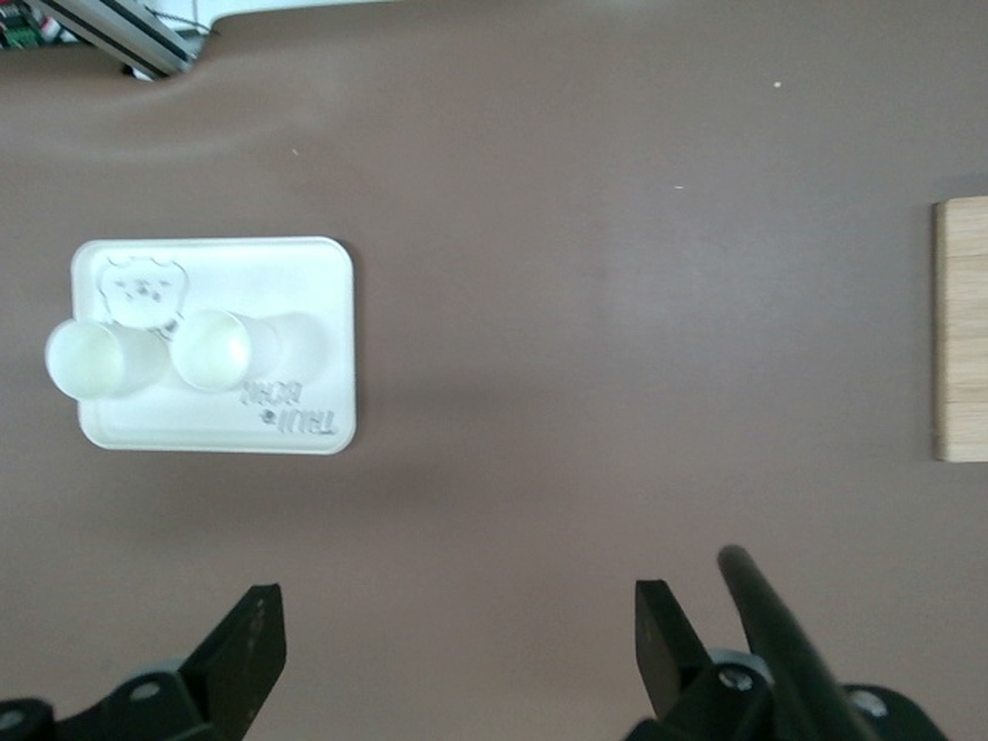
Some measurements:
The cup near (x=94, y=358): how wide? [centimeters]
~6.9 centimeters
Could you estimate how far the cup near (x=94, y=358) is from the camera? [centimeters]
~55.8 centimeters
